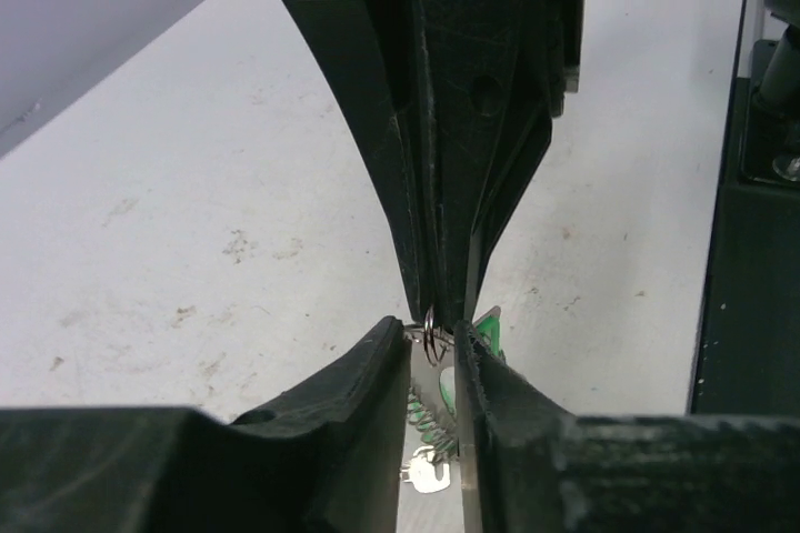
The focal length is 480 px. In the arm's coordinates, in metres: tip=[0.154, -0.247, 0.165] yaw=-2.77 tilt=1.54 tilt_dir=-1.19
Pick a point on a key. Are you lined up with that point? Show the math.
Key: pixel (418, 471)
Spot straight below the gripper: (467, 467)
Offset right in the image: about -0.027 m
Offset up in the image: about -0.003 m
Image right, in the arm's axes = (cos(yaw), sin(yaw)) = (cos(-2.77), sin(-2.77)) = (-0.932, -0.363)
Image up, in the arm's axes = (-sin(yaw), cos(yaw)) = (0.363, -0.932)
Move = offset right * image right + offset up * image up = -0.027 * (-0.932, -0.363) + (-0.003) * (0.363, -0.932) = (0.024, 0.013) m
New position = tip + move = (0.154, -0.247) + (0.024, 0.013) = (0.178, -0.234) m
Distance to move = sqrt(0.024^2 + 0.013^2) = 0.027 m
Lined up (within 0.02 m)? 0.027 >= 0.02, so no
